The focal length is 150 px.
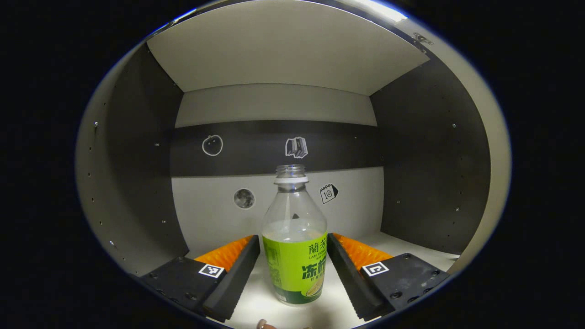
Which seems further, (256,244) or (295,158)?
(295,158)

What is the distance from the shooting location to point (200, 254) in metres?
0.228

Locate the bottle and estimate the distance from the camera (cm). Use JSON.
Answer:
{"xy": [295, 242], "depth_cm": 10.3}

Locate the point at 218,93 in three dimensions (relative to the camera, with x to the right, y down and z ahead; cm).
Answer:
(-16.3, -18.3, 26.0)

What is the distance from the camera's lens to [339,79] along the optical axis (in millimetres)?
278

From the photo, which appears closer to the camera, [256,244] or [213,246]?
[256,244]

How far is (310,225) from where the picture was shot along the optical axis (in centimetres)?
11.2

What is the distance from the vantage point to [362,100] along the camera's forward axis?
332 mm

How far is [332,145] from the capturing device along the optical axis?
0.976 feet

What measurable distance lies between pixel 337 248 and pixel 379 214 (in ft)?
0.959

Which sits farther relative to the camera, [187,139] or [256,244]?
[187,139]

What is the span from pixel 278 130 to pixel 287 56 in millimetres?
171

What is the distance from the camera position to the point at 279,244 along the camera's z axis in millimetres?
105

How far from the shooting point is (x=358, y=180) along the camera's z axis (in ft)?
1.009

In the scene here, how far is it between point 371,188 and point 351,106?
23.7cm

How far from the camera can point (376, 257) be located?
8.1 centimetres

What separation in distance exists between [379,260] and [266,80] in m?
0.387

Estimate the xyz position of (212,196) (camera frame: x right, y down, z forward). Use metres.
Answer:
(-0.151, 0.067, 0.246)

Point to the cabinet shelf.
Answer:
(256, 306)
